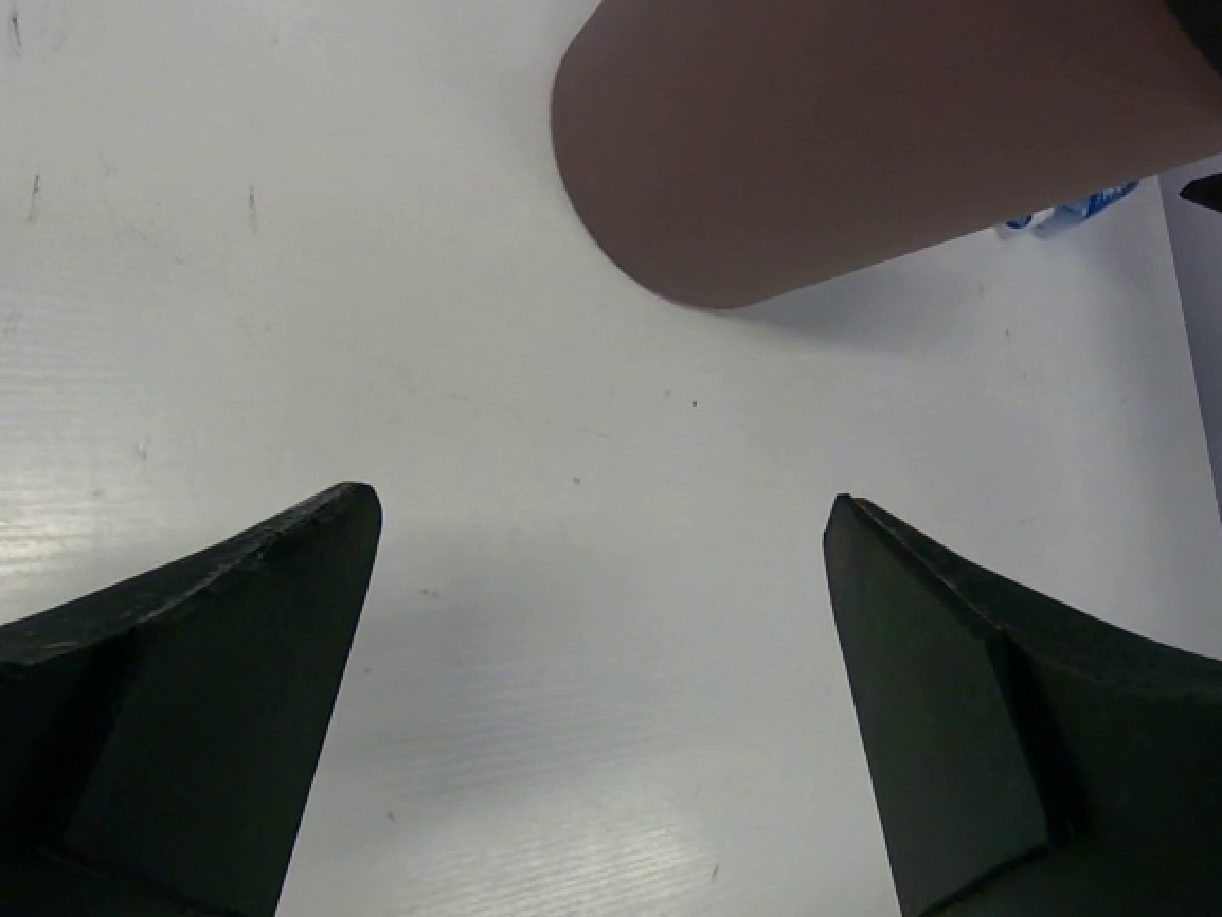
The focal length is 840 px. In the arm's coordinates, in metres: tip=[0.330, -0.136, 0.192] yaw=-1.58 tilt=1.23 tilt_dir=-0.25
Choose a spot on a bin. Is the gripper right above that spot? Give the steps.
Bin: at (886, 115)
Where the gripper would land: (333, 573)
Gap right in the picture: about 0.099 m
Gap up in the picture: about 0.126 m
Picture right, in the arm's axes = (cos(yaw), sin(yaw)) = (cos(-1.58), sin(-1.58)) = (-0.009, -1.000)
Picture up, in the arm's axes = (-sin(yaw), cos(yaw)) = (1.000, -0.009)
Move = gap right * picture right + gap up * picture up = 0.099 * (-0.009, -1.000) + 0.126 * (1.000, -0.009) = (0.125, -0.100) m
Goal = tip + move = (0.330, -0.136) + (0.125, -0.100) = (0.455, -0.236) m
Length of the move = sqrt(0.125^2 + (-0.100)^2) = 0.160 m
Lined up (within 0.02 m)? 0.160 >= 0.02, so no
